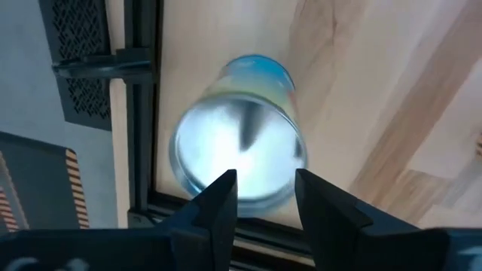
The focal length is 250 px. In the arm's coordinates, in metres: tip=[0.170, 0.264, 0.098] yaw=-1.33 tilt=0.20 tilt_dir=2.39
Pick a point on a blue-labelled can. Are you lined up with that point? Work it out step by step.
Blue-labelled can: at (239, 150)
Going straight down, the gripper lands at: (269, 160)
Offset right in the image ≈ -0.016 m
Offset up in the image ≈ 0.004 m
Image right, in the arm's axes = (cos(yaw), sin(yaw)) = (cos(-1.33), sin(-1.33)) = (0.238, -0.971)
Image up, in the arm's axes = (-sin(yaw), cos(yaw)) = (0.971, 0.238)
Move = offset right × image right + offset up × image up = -0.016 × (0.238, -0.971) + 0.004 × (0.971, 0.238) = (0.000, 0.016) m
New position = tip + move = (0.170, 0.264) + (0.000, 0.016) = (0.170, 0.280) m
Length of the move = √(0.000² + 0.016²) = 0.016 m
Lined up (within 0.02 m)? 0.016 < 0.02, so yes
